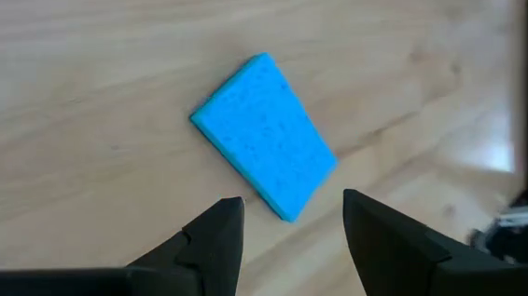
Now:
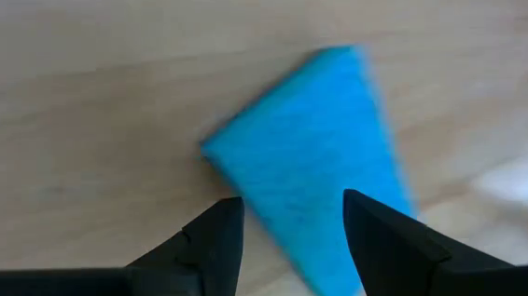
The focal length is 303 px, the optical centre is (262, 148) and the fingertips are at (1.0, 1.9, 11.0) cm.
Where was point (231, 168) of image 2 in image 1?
[211, 130]
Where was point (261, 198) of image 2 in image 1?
[234, 150]
